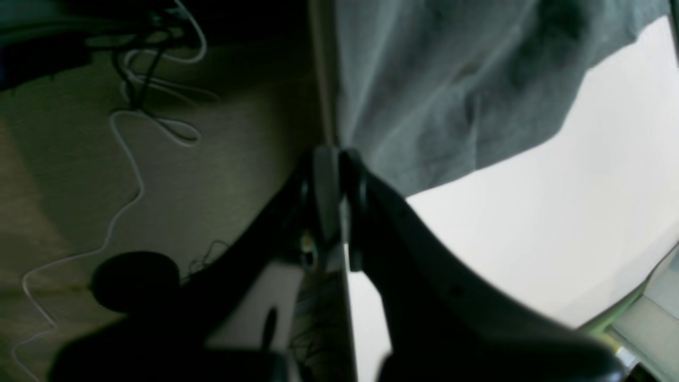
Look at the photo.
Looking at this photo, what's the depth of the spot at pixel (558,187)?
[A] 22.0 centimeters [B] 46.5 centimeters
A
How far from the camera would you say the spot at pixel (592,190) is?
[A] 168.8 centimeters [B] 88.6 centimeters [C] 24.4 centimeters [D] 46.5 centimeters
C
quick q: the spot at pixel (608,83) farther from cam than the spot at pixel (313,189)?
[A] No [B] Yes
B
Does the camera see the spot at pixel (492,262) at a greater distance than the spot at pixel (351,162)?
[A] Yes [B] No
A
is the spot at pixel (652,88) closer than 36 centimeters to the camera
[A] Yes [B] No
A
